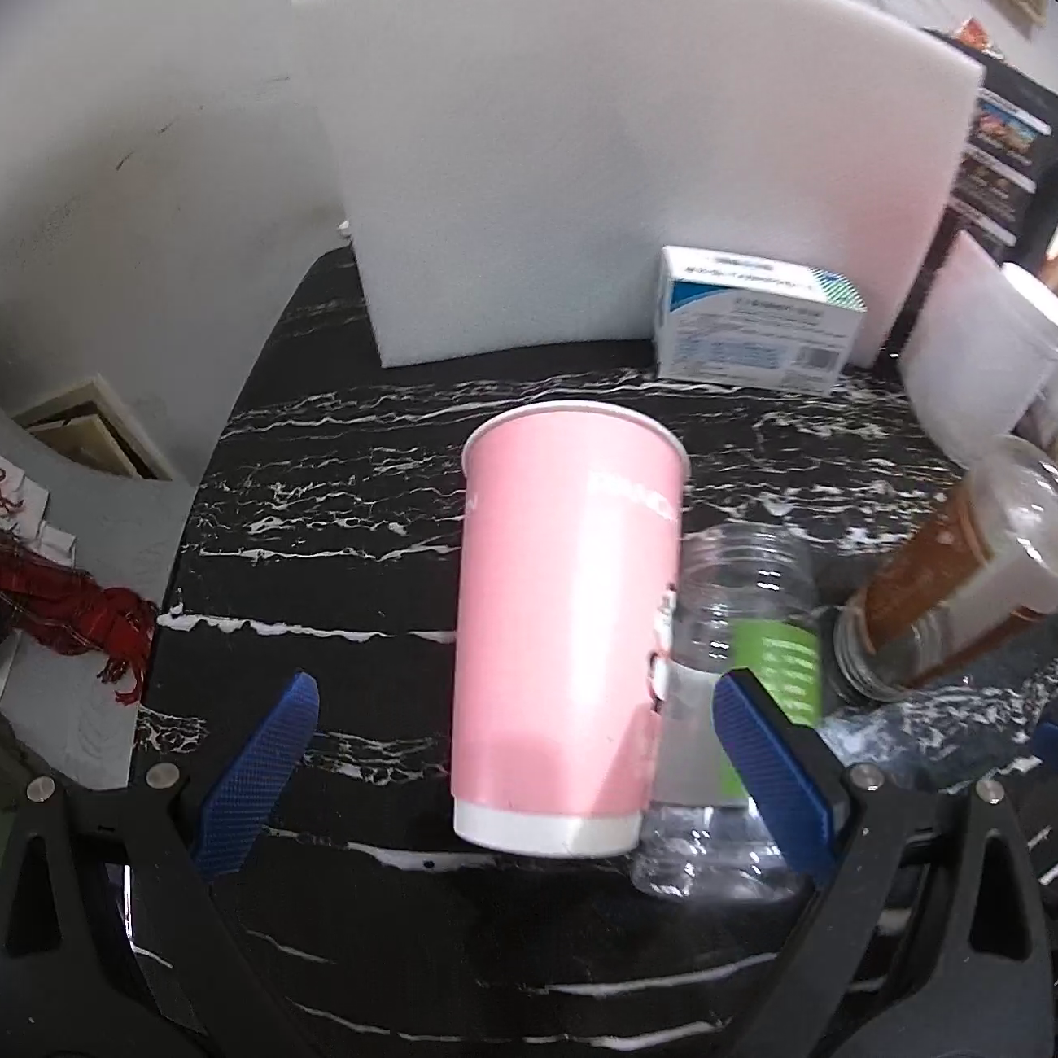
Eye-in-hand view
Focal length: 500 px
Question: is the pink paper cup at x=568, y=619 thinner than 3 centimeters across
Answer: Nope

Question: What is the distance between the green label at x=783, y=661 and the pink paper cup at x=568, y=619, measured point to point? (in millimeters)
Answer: 70

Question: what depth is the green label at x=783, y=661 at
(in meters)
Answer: 0.136

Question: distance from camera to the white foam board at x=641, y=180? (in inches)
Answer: 8.4

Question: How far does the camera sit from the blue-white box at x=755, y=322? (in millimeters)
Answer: 242

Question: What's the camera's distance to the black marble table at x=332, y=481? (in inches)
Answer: 10.4

